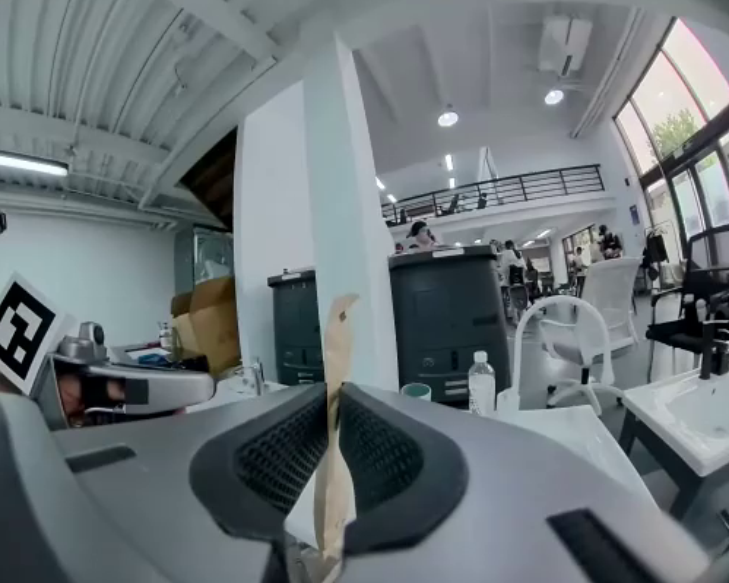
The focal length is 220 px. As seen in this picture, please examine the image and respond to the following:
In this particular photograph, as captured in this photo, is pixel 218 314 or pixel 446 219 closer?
pixel 218 314

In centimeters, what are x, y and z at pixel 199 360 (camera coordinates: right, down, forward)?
(-106.5, 46.9, 118.9)

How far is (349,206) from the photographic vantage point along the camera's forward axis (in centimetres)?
72.6

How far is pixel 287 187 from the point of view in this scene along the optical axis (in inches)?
64.02

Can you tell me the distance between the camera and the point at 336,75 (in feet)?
2.364

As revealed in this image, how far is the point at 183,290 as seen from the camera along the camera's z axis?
1.794 meters

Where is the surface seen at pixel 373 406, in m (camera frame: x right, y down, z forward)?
(0.004, 0.049, 0.089)

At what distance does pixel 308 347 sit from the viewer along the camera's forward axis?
1.169 metres

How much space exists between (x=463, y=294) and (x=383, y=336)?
40.7cm

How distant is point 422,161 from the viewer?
5492 millimetres

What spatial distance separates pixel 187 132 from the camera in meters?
1.309

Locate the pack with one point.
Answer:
[332, 487]

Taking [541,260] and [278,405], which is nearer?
[278,405]

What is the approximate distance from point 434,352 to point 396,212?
6.080 meters

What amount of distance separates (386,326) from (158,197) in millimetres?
3392

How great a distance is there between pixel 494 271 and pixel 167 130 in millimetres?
2860

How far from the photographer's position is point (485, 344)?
0.908 m

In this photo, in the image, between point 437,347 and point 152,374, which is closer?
point 152,374
